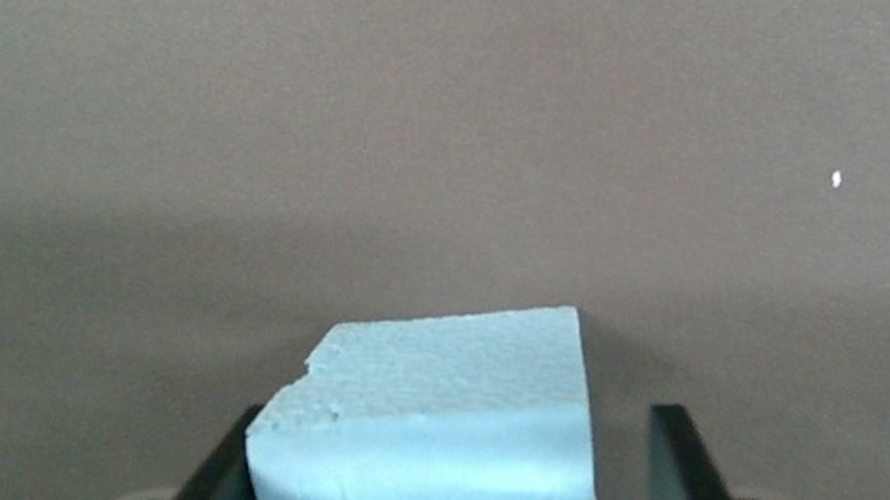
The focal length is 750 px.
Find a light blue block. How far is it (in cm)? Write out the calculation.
Position in the image: (421, 469)
Edge pixels: (258, 497), (592, 471)
Apparent size = √((592 − 258)² + (497 − 471)²) = 335 px
Real size ≈ 5.5 cm
Depth = focal length × real size ÷ apparent size = 750 × 5.5 ÷ 335 = 12.3 cm
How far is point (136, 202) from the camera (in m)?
0.182
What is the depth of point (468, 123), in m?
0.177
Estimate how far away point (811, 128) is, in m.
0.175
